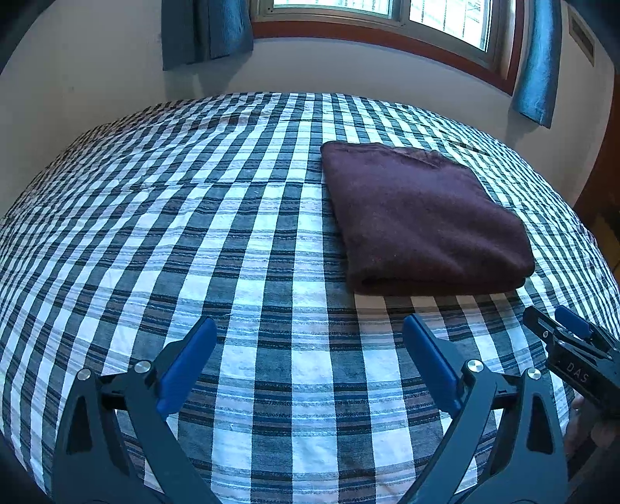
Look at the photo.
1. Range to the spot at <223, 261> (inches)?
7.6 in.
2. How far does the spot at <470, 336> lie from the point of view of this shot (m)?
0.154 m.
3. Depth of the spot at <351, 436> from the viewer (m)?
0.105 m.
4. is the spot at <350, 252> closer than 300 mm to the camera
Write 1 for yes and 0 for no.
1
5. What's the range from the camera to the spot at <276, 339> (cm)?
14.9 cm.
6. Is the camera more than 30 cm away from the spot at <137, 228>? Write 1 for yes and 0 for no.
0
